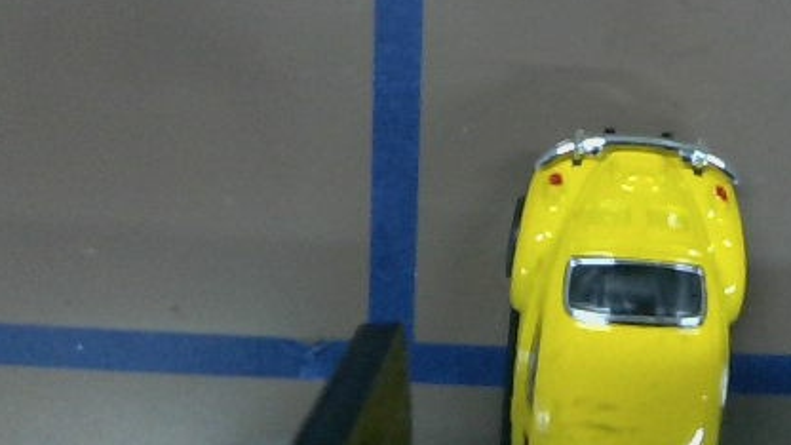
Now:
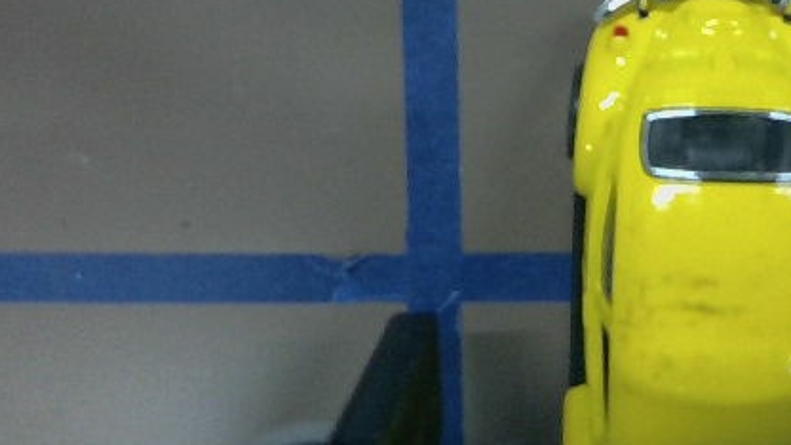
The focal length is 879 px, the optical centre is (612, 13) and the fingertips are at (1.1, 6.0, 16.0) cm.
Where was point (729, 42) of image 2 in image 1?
[644, 198]
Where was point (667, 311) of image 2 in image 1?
[575, 428]
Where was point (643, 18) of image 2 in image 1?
[576, 166]
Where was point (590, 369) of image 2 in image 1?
out of view
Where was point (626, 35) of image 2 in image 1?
[560, 183]
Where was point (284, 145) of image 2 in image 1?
[265, 247]
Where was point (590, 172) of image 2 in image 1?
[524, 293]
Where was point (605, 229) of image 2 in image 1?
[532, 348]
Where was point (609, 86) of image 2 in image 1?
[543, 226]
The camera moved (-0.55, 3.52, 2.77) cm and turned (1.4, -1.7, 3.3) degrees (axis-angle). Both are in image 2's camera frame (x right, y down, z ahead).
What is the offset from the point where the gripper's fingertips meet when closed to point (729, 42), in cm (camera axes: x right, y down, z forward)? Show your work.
In image 1: (644, 198)
Lens distortion: small
With the camera's turn undone = (644, 198) rotated by (-1.4, 1.7, -3.3) degrees = (682, 218)
Disparity in y = 218 - 42 = 176 px
Pixels from centre = 218 - 13 = 205 px
Depth = (focal length * move down - pixels from centre * move ahead) / disparity = (879 * 3.52 - 205 * 2.77) / 176 = (3094.08 - 567.85) / 176 = 2526.23 / 176 = 14.4 cm
Right of the camera = (x - centre x) * depth / focal length = (729 - 612) * 14.4 / 879 = 1.9 cm
Down from the camera = (y - centre y) * depth / focal length = (42 - 13) * 14.4 / 879 = 0.5 cm
From the fingertips = (right, down, depth) - fingertips = (1.9, 0.5, 14.4) - (1.1, 6.0, 16.0) = (0.8, -5.5, -1.6) cm
If I closed now, would that point be between the fingertips? no
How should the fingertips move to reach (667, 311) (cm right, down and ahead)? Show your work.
In image 1: (575, 428)
Lens distortion: small
With the camera's turn undone = (575, 428) rotated by (-1.4, 1.7, -3.3) degrees = (626, 455)
Disparity in y = 455 - 311 = 144 px
Pixels from centre = 455 - 13 = 442 px
Depth = (focal length * move down - pixels from centre * move ahead) / disparity = (879 * 3.52 - 442 * 2.77) / 144 = (3094.08 - 1224.34) / 144 = 1869.74 / 144 = 13.0 cm
Right of the camera = (x - centre x) * depth / focal length = (667 - 612) * 13.0 / 879 = 0.8 cm
Down from the camera = (y - centre y) * depth / focal length = (311 - 13) * 13.0 / 879 = 4.4 cm
From the fingertips = (right, down, depth) - fingertips = (0.8, 4.4, 13.0) - (1.1, 6.0, 16.0) = (-0.3, -1.6, -3.0) cm
If I closed now, would that point be between the fingertips? no
